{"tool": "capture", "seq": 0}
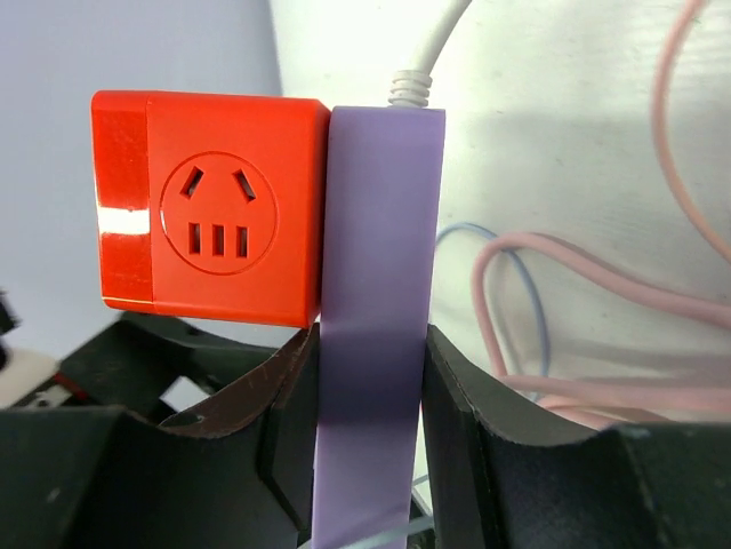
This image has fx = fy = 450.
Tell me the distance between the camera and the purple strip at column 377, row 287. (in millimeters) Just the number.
123
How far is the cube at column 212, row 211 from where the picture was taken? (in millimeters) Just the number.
113
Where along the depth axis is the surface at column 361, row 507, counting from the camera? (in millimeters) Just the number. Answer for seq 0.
140
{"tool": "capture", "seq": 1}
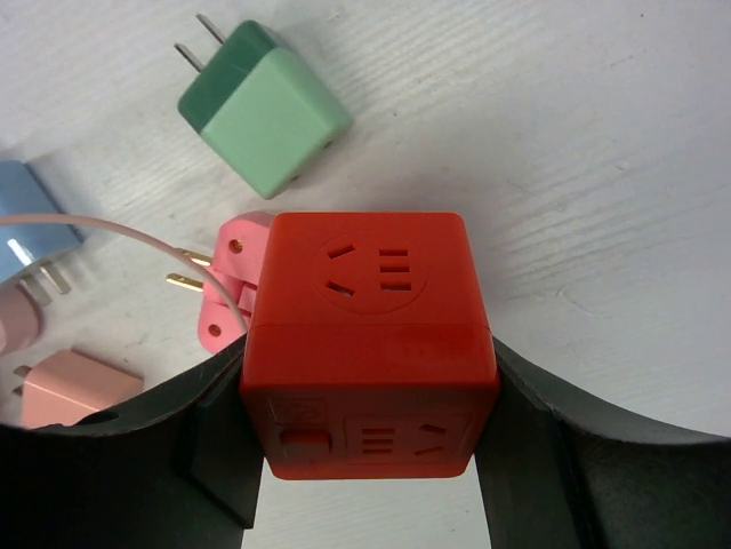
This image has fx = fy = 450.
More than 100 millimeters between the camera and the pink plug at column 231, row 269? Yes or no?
yes
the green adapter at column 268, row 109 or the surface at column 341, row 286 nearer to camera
surface at column 341, row 286
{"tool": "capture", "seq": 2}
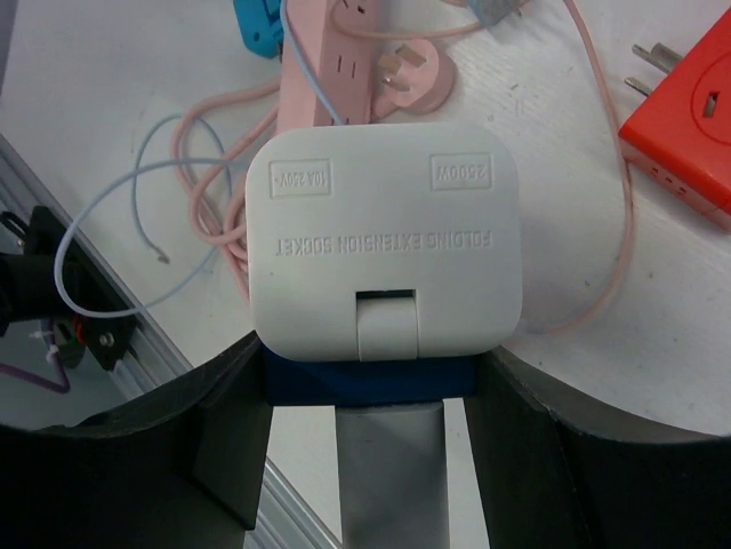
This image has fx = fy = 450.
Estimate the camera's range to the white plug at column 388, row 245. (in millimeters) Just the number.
103
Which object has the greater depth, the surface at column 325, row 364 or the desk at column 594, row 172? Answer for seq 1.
desk at column 594, row 172
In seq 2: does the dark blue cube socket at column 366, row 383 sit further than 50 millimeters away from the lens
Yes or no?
yes
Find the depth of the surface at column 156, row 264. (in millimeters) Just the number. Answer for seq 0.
117
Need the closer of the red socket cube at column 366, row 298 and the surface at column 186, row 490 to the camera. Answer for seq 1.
surface at column 186, row 490
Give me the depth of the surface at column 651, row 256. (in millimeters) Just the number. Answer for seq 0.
163
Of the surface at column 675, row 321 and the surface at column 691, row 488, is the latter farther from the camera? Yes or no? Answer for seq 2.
no
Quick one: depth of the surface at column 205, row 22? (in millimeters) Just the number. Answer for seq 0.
548
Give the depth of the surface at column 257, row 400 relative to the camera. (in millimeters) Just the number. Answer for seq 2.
118
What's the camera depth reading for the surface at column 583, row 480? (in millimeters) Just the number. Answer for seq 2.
61
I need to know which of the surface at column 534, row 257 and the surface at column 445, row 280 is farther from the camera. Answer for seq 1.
surface at column 534, row 257
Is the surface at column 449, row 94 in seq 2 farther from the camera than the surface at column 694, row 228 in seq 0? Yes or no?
yes
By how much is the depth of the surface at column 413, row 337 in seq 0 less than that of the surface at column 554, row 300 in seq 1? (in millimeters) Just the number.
52
